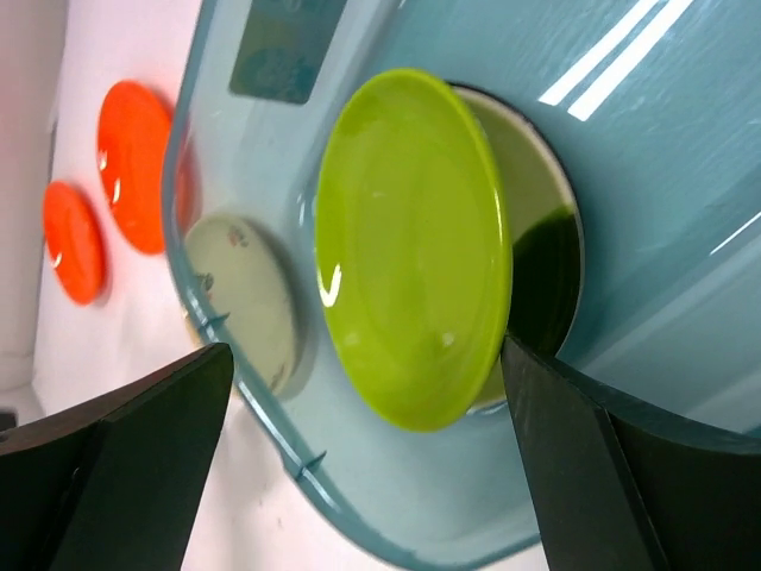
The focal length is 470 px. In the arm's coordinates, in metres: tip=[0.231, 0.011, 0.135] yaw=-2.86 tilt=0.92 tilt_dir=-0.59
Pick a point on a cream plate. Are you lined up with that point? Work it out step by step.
Cream plate: pixel (538, 190)
Spot straight below the gripper: (456, 314)
Gap right in the image ≈ 0.021 m
Gap up in the image ≈ 0.048 m
Image right, in the arm's axes = (cos(yaw), sin(yaw)) = (cos(-2.86), sin(-2.86)) = (-0.961, -0.278)
Image up, in the arm's axes = (-sin(yaw), cos(yaw)) = (0.278, -0.961)
Move = gap right · image right + gap up · image up = 0.021 · (-0.961, -0.278) + 0.048 · (0.278, -0.961) = (-0.007, -0.052) m
Goal = tip + move = (0.231, 0.011) + (-0.007, -0.052) = (0.224, -0.041) m
Length of the move = √((-0.007)² + (-0.052)²) = 0.052 m
Lined up (within 0.02 m)? 0.052 ≥ 0.02, so no
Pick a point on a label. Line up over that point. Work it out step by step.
Label: pixel (285, 42)
Spot straight below the gripper: (456, 314)
Gap right in the image ≈ -0.099 m
Gap up in the image ≈ 0.120 m
Image right, in the arm's axes = (cos(yaw), sin(yaw)) = (cos(-2.86), sin(-2.86)) = (-0.961, -0.278)
Image up, in the arm's axes = (-sin(yaw), cos(yaw)) = (0.278, -0.961)
Move = gap right · image right + gap up · image up = -0.099 · (-0.961, -0.278) + 0.120 · (0.278, -0.961) = (0.128, -0.088) m
Goal = tip + move = (0.231, 0.011) + (0.128, -0.088) = (0.359, -0.077) m
Length of the move = √(0.128² + (-0.088)²) = 0.155 m
Lined up already (within 0.02 m)? 0.155 ≥ 0.02, so no
